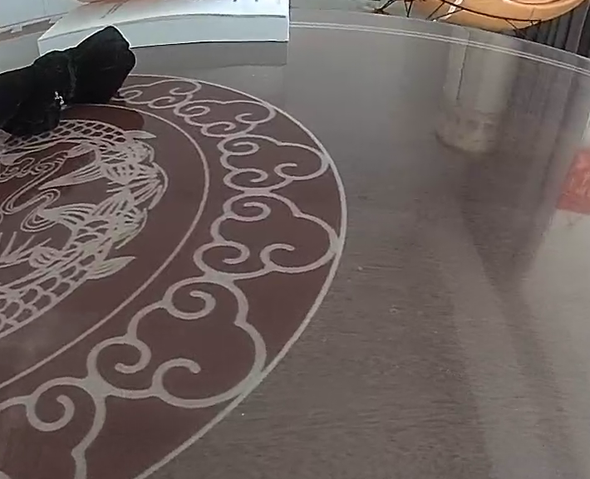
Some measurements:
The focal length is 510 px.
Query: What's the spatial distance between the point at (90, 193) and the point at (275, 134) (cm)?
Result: 9.5 centimeters
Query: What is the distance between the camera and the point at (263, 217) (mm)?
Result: 199 millimeters
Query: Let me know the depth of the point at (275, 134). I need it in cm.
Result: 25.6 centimeters
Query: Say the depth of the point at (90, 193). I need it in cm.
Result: 21.3 centimeters
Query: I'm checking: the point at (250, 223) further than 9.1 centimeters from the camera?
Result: yes
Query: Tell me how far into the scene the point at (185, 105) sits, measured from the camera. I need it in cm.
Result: 28.5 centimeters
